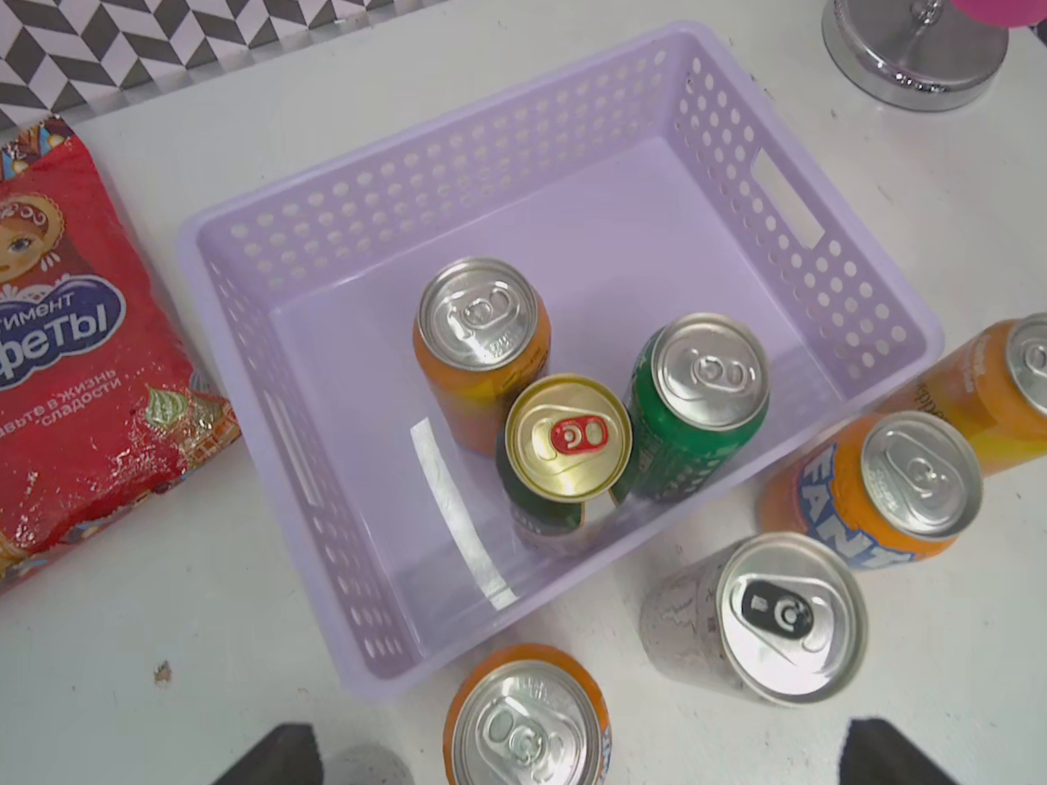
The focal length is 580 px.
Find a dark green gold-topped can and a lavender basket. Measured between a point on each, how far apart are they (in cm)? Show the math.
Dark green gold-topped can: pixel (567, 435), depth ≈ 25.7 cm
Lavender basket: pixel (437, 140), depth ≈ 35.3 cm
Gap across the image ≈ 18.1 cm
Depth gap = 35.3 - 25.7 = 9.6 cm
Straight-line distance = √(gap across the image² + depth gap²) = √(18.1² + 9.6²) = 20.5 cm
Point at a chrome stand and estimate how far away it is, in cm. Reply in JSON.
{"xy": [914, 41], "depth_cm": 48.0}
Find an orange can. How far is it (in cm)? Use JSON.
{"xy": [481, 327], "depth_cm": 26.9}
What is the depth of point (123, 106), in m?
0.455
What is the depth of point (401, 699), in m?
0.317
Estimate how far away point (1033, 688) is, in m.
0.336
